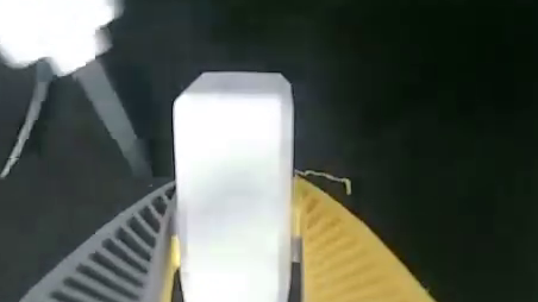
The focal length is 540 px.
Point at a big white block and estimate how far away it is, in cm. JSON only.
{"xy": [232, 119], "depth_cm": 10.6}
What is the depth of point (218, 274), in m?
0.116
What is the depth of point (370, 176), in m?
0.181
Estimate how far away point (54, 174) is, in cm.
18.2
